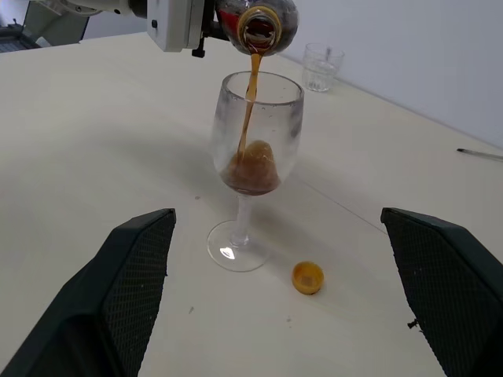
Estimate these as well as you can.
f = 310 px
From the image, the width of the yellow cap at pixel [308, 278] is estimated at 3.0 centimeters.
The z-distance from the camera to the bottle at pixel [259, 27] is 21.3 centimeters.
